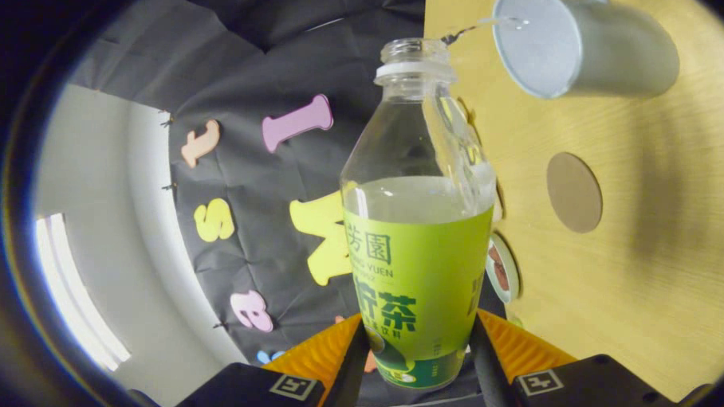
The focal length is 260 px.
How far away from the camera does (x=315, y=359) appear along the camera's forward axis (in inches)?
3.53

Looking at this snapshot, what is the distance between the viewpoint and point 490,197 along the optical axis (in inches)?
3.19

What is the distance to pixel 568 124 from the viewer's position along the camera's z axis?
0.636 ft

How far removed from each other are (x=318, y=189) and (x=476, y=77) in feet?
1.978

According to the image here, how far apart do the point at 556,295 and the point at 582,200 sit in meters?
0.268

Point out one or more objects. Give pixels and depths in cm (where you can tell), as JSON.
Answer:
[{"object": "bottle", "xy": [417, 235], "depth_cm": 7.7}, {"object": "light wooden table", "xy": [667, 235]}, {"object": "plain white wall", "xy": [103, 235]}]

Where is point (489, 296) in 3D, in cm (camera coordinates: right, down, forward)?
(38.5, 34.1, 68.5)

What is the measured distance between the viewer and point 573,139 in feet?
0.644

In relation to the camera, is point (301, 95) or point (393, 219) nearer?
point (393, 219)

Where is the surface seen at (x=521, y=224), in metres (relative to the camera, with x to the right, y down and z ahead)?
(0.325, 0.049, 0.453)

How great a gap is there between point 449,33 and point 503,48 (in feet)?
1.505

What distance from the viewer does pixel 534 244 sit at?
16.17 inches

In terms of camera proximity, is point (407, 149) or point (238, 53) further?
point (238, 53)

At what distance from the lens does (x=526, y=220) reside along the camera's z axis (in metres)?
0.425

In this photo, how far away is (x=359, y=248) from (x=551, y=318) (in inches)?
21.89

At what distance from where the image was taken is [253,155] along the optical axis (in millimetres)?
903

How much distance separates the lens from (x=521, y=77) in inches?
4.76

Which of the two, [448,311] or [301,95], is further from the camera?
[301,95]
